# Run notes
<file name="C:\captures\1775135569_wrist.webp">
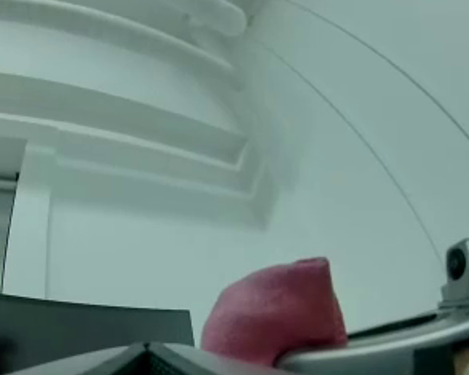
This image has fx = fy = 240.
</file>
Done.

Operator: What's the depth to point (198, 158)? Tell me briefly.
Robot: About 42.9 inches.
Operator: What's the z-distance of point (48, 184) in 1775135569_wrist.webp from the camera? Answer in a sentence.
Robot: That's 20.2 inches.
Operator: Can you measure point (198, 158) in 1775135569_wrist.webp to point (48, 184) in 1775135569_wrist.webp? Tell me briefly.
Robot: About 26.5 inches.
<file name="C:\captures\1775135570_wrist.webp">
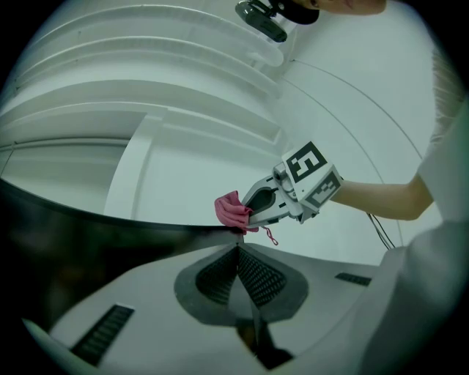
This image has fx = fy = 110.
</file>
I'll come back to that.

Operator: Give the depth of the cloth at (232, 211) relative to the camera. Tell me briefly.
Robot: 7.8 inches from the camera.
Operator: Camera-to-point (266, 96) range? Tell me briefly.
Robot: Maybe 36.9 inches.
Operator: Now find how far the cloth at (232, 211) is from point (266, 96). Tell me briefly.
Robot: Roughly 50.9 inches in a straight line.
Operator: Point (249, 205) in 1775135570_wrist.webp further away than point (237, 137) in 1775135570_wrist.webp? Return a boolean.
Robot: false
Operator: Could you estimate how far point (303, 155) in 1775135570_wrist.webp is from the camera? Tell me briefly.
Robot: Roughly 5.9 inches from the viewpoint.
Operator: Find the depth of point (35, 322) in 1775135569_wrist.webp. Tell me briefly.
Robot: 6.1 inches or so.
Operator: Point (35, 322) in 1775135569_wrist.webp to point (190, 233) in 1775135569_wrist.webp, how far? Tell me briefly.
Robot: Close to 24.8 inches.
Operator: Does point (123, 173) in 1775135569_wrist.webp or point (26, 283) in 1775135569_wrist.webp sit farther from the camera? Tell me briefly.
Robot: point (123, 173) in 1775135569_wrist.webp
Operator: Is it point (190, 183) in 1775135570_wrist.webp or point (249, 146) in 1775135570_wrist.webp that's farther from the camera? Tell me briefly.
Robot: Probably point (249, 146) in 1775135570_wrist.webp.
